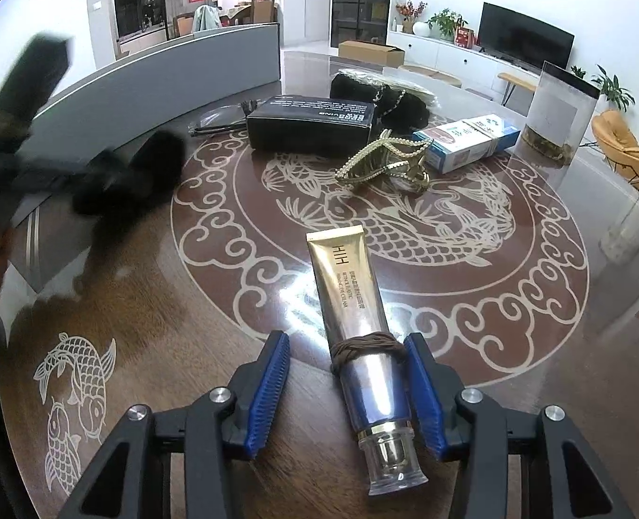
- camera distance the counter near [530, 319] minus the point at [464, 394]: 6.2 centimeters
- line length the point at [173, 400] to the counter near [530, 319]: 19.3 centimeters
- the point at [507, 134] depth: 23.6 centimeters
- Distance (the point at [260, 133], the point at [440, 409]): 23.9 centimeters
